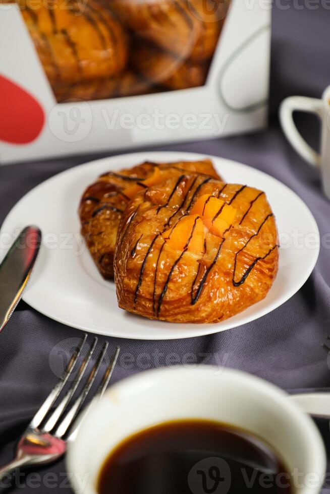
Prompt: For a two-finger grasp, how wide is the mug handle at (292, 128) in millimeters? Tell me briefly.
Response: About 30 mm.

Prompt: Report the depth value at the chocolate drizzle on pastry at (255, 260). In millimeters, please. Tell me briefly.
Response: Depth: 466 mm.

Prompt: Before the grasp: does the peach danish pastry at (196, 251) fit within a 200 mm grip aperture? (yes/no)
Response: Yes

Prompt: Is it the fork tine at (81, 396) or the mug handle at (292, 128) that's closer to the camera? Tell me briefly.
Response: The fork tine is closest.

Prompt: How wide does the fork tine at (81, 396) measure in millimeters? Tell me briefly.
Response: Close to 3 mm.

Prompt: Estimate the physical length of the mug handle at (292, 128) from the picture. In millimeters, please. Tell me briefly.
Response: 51 mm or so.

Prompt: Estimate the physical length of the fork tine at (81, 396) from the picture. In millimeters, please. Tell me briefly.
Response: About 53 mm.

